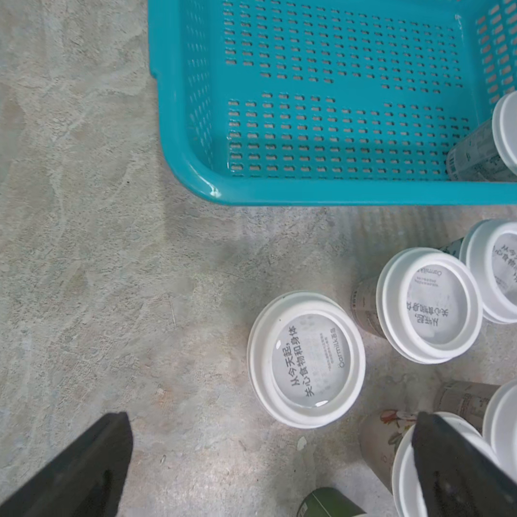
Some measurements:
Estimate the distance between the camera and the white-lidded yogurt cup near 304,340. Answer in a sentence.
The depth at the white-lidded yogurt cup near 304,340 is 0.186 metres.
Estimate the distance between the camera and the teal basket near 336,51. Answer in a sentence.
The depth at the teal basket is 0.306 metres.
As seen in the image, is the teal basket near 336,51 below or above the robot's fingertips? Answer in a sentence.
The teal basket near 336,51 appears above the robot's fingertips in the image.
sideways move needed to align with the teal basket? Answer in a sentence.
For the fingers to line up with the teal basket, the hand should shift 0.058 metres right.
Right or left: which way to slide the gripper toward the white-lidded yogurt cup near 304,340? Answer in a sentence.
To center on the white-lidded yogurt cup near 304,340, the arm must translate right.
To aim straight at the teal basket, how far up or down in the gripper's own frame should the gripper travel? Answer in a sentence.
In the wrist camera image, the vertical offset of the teal basket from the gripper's pointing line is 0.097 metres up.
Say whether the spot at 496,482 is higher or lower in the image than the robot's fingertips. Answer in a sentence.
The spot at 496,482 is lower in the image.
